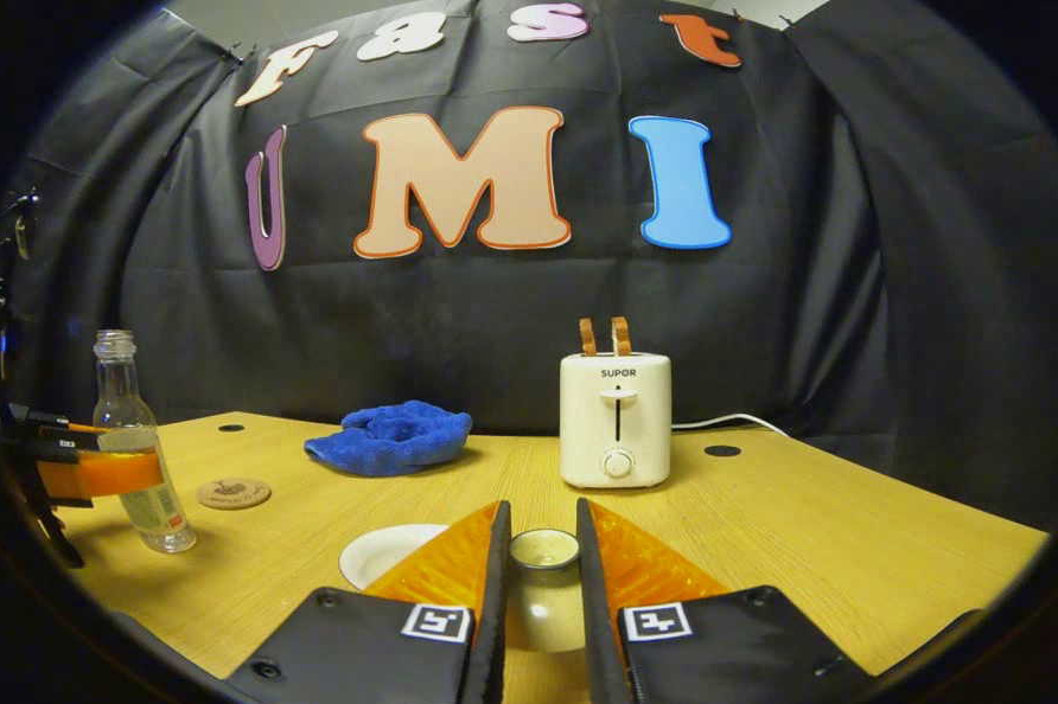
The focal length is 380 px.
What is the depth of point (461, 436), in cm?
54.1
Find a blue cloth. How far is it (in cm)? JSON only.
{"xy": [407, 436], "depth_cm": 51.7}
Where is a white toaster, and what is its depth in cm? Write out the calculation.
Location: (612, 386)
Endpoints: (560, 420), (670, 420)
Span in pixels = 670 - 560 = 110 px
Real span ≈ 12.9 cm
Distance from the camera = focal length × real span / span in pixels = 380 × 12.9 / 110 = 44.6 cm
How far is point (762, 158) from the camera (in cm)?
60.3
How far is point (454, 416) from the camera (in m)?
0.568
